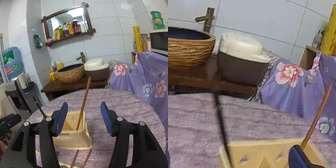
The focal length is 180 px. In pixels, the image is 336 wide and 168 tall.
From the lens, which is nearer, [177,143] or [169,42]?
[177,143]

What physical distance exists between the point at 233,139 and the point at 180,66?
18.03 inches

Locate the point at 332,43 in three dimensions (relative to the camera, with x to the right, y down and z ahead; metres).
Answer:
(0.545, -0.278, 1.131)

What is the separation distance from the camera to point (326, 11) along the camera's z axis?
127.2 centimetres

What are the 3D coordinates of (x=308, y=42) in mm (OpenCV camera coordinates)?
(439, -323, 1345)

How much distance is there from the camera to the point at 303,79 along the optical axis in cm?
87.5

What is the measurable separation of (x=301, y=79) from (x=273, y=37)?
50.1cm

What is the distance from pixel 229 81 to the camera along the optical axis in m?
0.792

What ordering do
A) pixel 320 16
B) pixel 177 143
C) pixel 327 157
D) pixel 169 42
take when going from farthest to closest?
pixel 320 16, pixel 169 42, pixel 327 157, pixel 177 143

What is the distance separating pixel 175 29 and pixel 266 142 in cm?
92.7

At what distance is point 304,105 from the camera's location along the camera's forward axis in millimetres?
862

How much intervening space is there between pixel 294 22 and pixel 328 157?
3.303ft

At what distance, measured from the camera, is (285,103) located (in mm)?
836

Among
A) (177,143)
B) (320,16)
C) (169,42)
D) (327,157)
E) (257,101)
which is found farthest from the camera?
(320,16)

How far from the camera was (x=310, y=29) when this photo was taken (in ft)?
4.265

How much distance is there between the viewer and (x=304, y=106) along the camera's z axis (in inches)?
33.94

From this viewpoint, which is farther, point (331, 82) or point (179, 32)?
point (331, 82)

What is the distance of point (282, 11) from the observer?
3.902ft

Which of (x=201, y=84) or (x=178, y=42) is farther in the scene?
(x=201, y=84)

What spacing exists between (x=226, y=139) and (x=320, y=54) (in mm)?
1114

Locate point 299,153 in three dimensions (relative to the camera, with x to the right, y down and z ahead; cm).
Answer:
(3.0, 4.2, 10.5)

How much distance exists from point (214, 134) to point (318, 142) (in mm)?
327

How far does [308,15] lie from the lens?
125.1 cm
